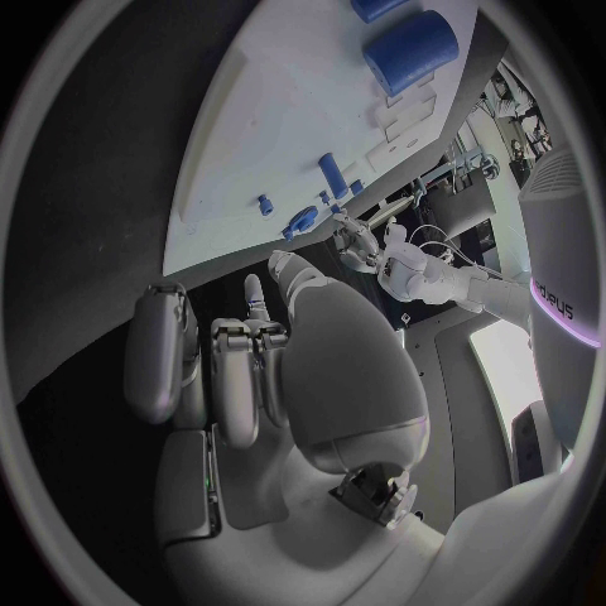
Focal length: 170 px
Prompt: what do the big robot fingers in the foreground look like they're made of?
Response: they look like smooth grey plastic or metal.

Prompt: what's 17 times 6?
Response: 102

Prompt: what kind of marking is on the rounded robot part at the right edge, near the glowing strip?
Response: dark lettering

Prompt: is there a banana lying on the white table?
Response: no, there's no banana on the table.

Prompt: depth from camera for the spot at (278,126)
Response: It's 0.086m away.

